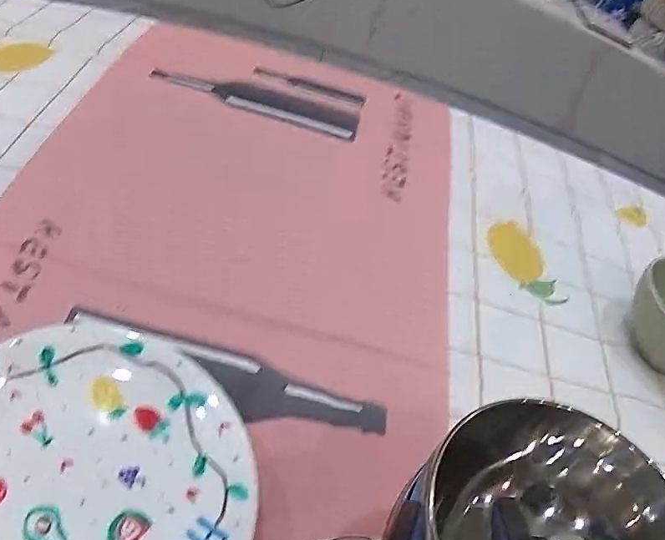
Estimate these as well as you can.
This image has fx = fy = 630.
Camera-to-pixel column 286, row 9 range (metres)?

1.39

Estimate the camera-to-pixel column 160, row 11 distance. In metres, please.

1.38

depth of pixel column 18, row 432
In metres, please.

0.22

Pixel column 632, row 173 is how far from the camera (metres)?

1.53

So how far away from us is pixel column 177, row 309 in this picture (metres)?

0.32

